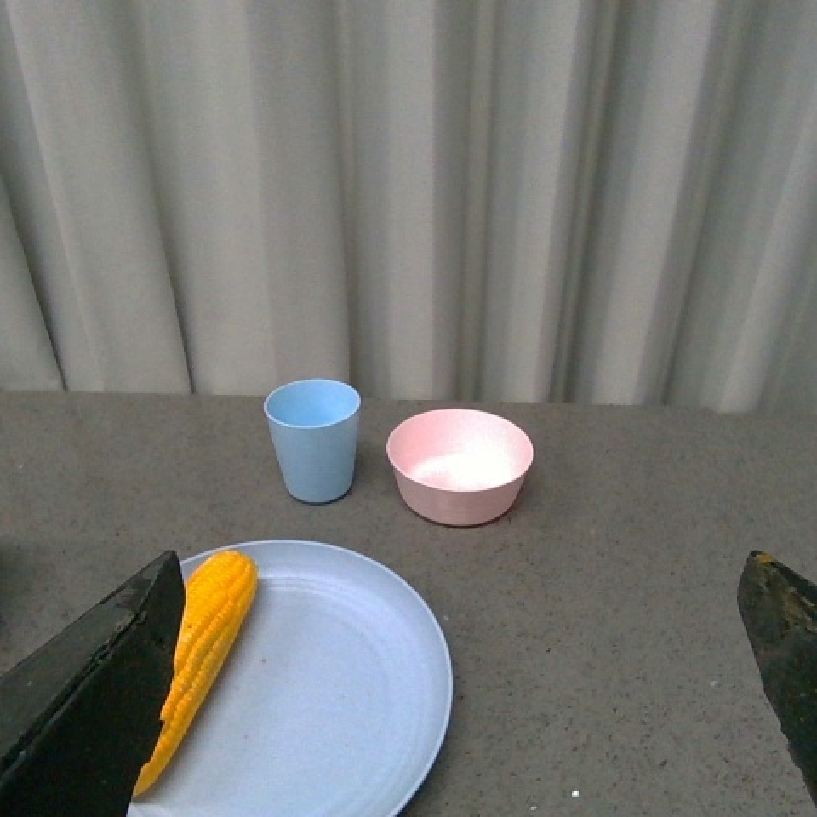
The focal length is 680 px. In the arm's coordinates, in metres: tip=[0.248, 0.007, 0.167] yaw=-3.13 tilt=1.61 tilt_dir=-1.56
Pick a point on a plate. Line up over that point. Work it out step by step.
Plate: pixel (325, 683)
Going straight down, the gripper lands: below the image
Gap right in the image ≈ -0.056 m
Gap up in the image ≈ 0.210 m
Image right, in the arm's axes = (cos(yaw), sin(yaw)) = (cos(-3.13), sin(-3.13)) = (-1.000, -0.012)
Image up, in the arm's axes = (-sin(yaw), cos(yaw)) = (0.012, -1.000)
Move = gap right × image right + gap up × image up = -0.056 × (-1.000, -0.012) + 0.210 × (0.012, -1.000) = (0.059, -0.209) m
New position = tip + move = (0.248, 0.007) + (0.059, -0.209) = (0.307, -0.202) m
Length of the move = √(0.059² + (-0.209)²) = 0.217 m
Lined up before the move (within 0.02 m)? 0.217 ≥ 0.02, so no
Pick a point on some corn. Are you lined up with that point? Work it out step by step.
Corn: pixel (199, 654)
Going straight down, the gripper lands: below the image
Gap right in the image ≈ -0.124 m
Gap up in the image ≈ 0.199 m
Image right, in the arm's axes = (cos(yaw), sin(yaw)) = (cos(-3.13), sin(-3.13)) = (-1.000, -0.012)
Image up, in the arm's axes = (-sin(yaw), cos(yaw)) = (0.012, -1.000)
Move = gap right × image right + gap up × image up = -0.124 × (-1.000, -0.012) + 0.199 × (0.012, -1.000) = (0.126, -0.198) m
New position = tip + move = (0.248, 0.007) + (0.126, -0.198) = (0.374, -0.191) m
Length of the move = √(0.126² + (-0.198)²) = 0.235 m
Lined up (within 0.02 m)? 0.235 ≥ 0.02, so no
